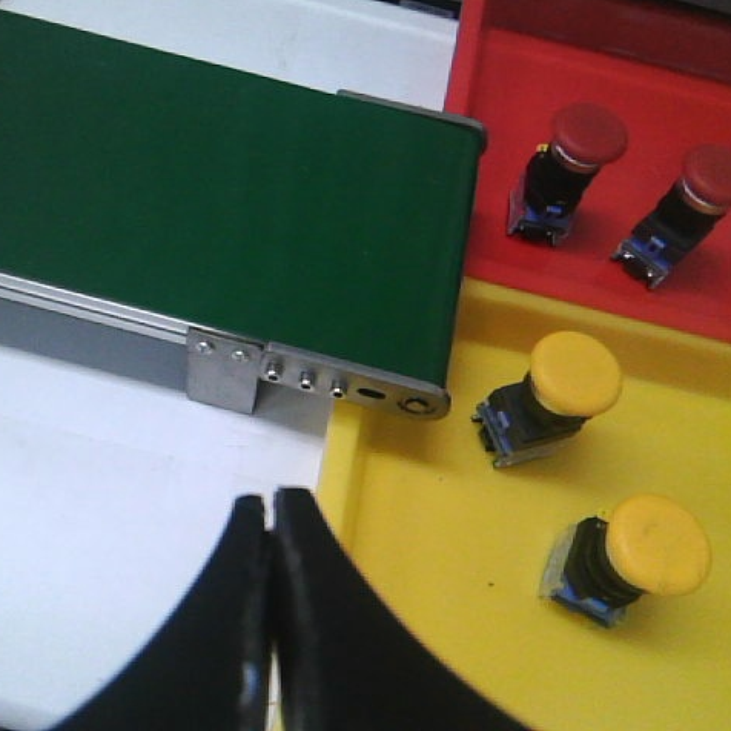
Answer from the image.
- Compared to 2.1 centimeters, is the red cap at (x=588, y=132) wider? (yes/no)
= Yes.
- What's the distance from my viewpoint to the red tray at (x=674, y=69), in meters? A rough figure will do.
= 0.51
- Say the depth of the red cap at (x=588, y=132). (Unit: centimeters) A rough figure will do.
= 37
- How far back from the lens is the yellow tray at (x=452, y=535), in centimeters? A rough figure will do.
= 35
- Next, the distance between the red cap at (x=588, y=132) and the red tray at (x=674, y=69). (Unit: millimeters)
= 203
